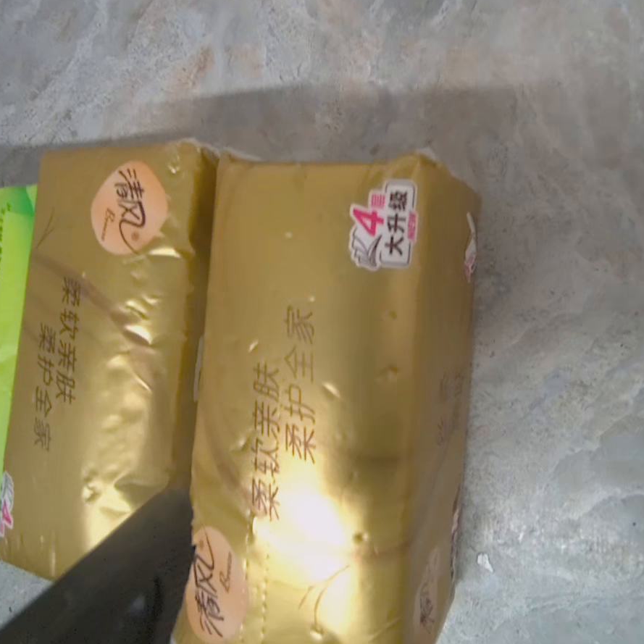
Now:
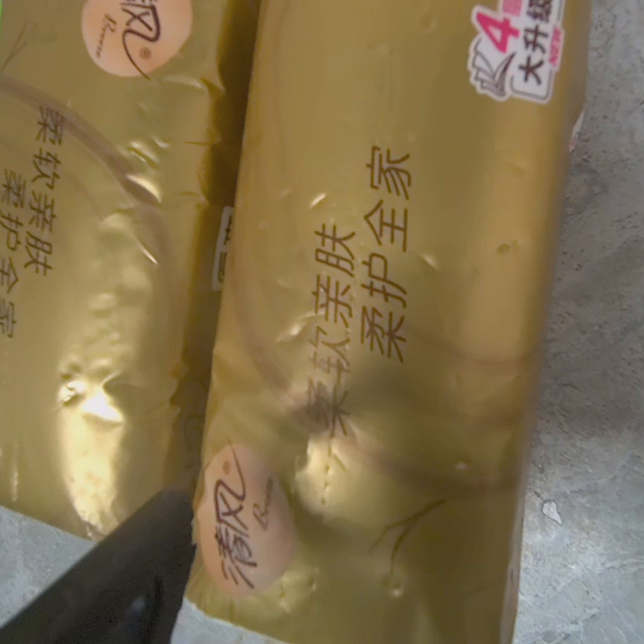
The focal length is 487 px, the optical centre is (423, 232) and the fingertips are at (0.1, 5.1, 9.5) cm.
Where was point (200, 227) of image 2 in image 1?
[182, 358]
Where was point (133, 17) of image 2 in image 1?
[126, 210]
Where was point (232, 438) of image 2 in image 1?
[204, 522]
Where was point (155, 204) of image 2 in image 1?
[146, 345]
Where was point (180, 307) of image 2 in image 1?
[169, 420]
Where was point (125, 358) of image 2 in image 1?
[129, 463]
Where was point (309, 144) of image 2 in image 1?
[246, 304]
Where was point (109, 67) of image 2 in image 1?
[110, 248]
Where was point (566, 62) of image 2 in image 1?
[422, 235]
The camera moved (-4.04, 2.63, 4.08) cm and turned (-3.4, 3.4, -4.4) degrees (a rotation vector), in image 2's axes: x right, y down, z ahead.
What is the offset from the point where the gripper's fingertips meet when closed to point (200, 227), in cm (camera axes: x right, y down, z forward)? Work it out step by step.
Same point in image 1: (182, 358)
Lens distortion: small, but non-square pixels can throw off triangulation
Depth by eye ≈ 13.3 cm
Right of the camera = (x − centre x) × depth / focal length = (200 − 423) × 13.3 / 487 = -6.1 cm
Down from the camera = (y − centre y) × depth / focal length = (227 − 232) × 13.3 / 487 = -0.1 cm
Offset = (right, down, depth) − fingertips = (-6.1, -0.1, 13.3) − (0.1, 5.1, 9.5) = (-6.2, -5.2, 3.8) cm
Between the fingers? no
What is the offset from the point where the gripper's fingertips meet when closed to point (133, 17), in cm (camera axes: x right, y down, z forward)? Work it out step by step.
Same point in image 1: (126, 210)
Lens distortion: small, but non-square pixels can throw off triangulation
Depth by eye ≈ 13.1 cm
Right of the camera ≈ -7.8 cm
Down from the camera ≈ -5.4 cm
Offset = (right, down, depth) − fingertips = (-7.8, -5.4, 13.1) − (0.1, 5.1, 9.5) = (-7.9, -10.5, 3.6) cm
Between the fingers? no
